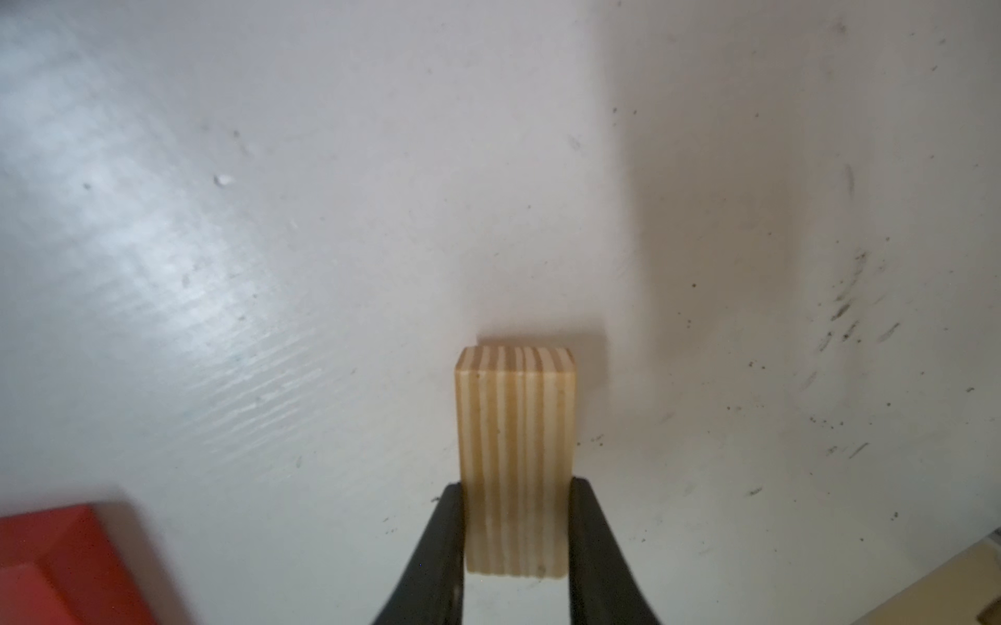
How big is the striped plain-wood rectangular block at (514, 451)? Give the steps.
Physical size ~ 6.0 cm
Endpoints: (512, 574), (516, 347)
Apparent size = sqrt((516 - 512)**2 + (574 - 347)**2) = 227 px
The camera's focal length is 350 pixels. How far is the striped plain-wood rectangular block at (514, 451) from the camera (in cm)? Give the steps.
Distance from the camera = focal length * physical size / apparent size = 350 * 6.0 / 227 = 9.3 cm
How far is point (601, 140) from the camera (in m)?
0.10
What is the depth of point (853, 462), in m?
0.23
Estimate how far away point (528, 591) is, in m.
0.18
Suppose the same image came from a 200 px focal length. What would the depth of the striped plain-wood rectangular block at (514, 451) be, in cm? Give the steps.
Distance from the camera = focal length * physical size / apparent size = 200 * 6.0 / 227 = 5.3 cm
